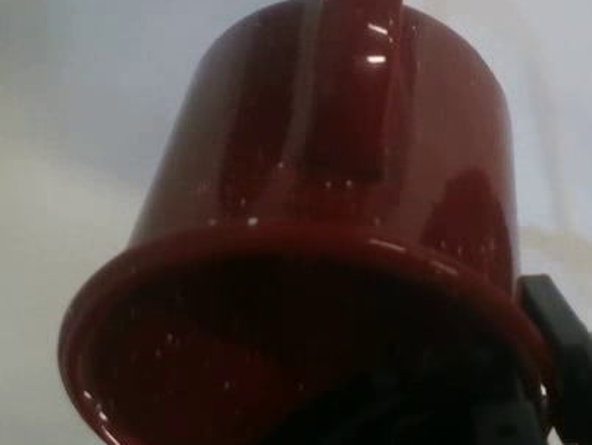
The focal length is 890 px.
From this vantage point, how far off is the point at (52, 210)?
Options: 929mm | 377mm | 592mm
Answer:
377mm
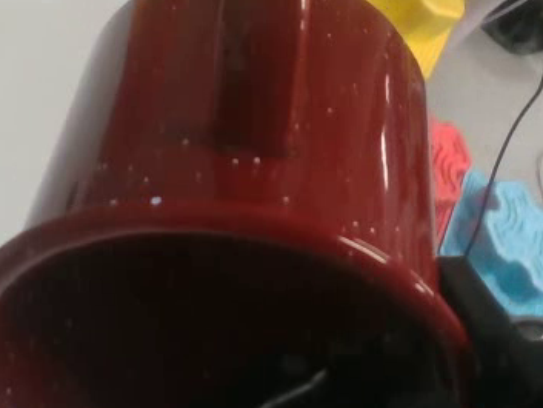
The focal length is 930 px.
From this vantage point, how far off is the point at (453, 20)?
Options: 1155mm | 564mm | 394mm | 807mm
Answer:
807mm
